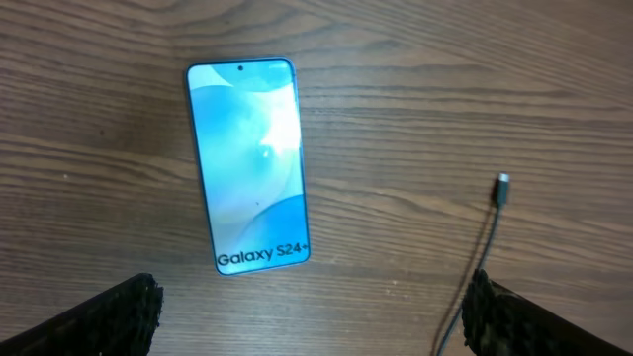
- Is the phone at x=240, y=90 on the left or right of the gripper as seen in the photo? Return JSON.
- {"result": "left"}
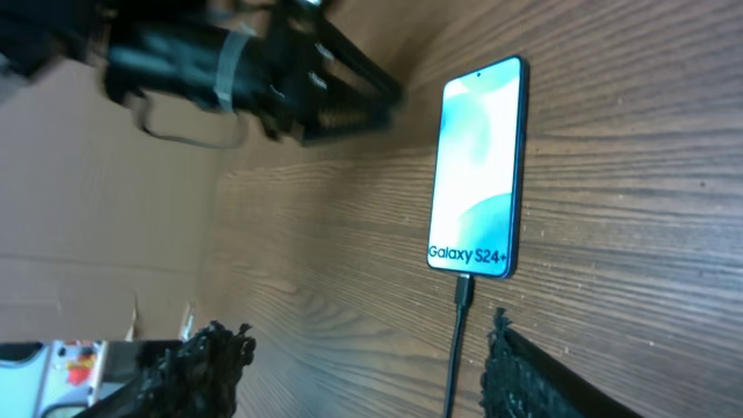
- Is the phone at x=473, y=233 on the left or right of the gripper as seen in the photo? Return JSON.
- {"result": "right"}
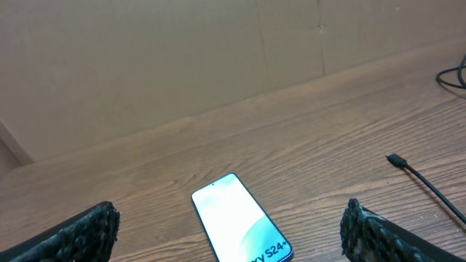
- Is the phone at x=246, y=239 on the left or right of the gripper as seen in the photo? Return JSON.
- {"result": "right"}
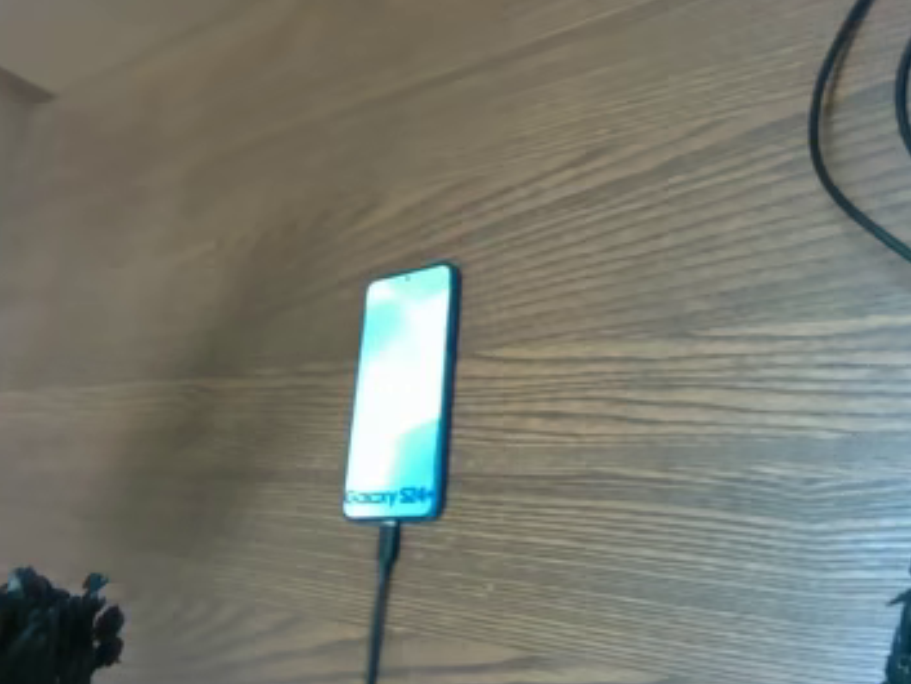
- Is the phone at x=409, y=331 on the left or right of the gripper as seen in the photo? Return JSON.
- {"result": "left"}
